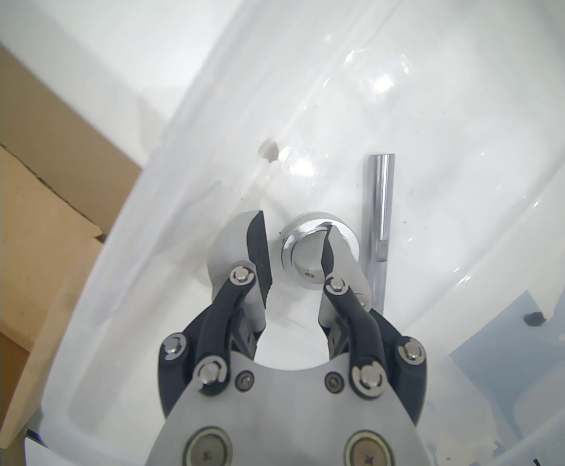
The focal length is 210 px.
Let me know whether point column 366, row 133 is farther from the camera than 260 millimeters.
Nope.
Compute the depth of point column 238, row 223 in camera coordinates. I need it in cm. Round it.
Around 12 centimeters.
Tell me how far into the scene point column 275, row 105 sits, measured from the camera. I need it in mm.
Around 133 millimeters.
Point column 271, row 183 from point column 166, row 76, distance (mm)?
Around 97 millimeters.
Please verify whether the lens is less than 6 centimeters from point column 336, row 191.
Nope.
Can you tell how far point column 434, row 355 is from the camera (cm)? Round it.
Around 19 centimeters.
